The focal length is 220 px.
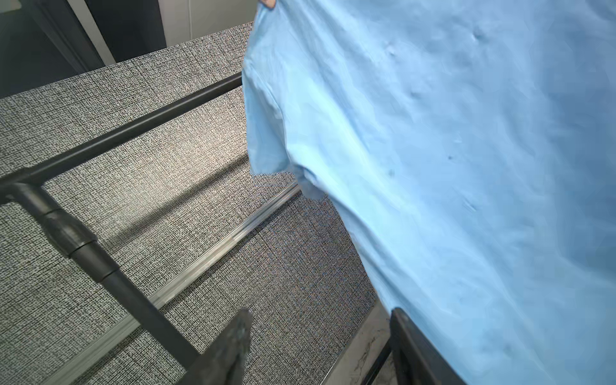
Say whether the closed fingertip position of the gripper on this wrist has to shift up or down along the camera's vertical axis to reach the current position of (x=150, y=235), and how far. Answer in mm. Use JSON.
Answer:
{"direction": "down", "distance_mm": 34}

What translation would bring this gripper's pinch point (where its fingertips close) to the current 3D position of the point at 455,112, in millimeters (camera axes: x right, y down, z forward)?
(87, -99, 38)

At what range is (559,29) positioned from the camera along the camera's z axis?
0.350 ft

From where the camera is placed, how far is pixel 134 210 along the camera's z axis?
48.9 centimetres

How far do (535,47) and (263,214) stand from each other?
0.563 m

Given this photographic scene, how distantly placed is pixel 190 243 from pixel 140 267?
0.107 m

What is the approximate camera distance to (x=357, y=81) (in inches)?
6.26

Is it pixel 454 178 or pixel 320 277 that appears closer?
pixel 454 178

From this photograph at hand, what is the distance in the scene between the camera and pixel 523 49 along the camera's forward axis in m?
0.115

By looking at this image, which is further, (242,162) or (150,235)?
(242,162)

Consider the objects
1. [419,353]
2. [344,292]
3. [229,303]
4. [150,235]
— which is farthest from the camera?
[344,292]

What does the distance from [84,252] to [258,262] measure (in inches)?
15.43

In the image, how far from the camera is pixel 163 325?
0.908 feet

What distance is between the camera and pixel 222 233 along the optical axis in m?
0.576

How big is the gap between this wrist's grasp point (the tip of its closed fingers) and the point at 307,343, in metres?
0.658

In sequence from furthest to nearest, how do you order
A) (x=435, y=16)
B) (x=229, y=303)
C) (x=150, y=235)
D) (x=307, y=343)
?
(x=307, y=343) → (x=229, y=303) → (x=150, y=235) → (x=435, y=16)

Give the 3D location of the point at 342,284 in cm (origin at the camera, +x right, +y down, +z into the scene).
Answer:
(9.2, 27.6, 72.4)

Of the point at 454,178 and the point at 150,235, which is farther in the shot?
the point at 150,235

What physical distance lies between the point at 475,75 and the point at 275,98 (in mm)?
154

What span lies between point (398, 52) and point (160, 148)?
579mm

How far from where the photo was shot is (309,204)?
2.325 feet

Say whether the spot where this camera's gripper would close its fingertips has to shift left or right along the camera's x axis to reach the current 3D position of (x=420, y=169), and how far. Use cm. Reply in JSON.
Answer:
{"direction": "right", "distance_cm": 6.9}

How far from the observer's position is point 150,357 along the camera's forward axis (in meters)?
0.480

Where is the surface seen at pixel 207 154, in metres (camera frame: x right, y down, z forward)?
(-0.288, -0.105, 0.577)

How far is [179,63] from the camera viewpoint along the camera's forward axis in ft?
1.856

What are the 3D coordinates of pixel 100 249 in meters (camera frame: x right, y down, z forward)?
(-0.269, 0.062, 0.269)

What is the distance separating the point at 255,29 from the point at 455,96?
200 mm
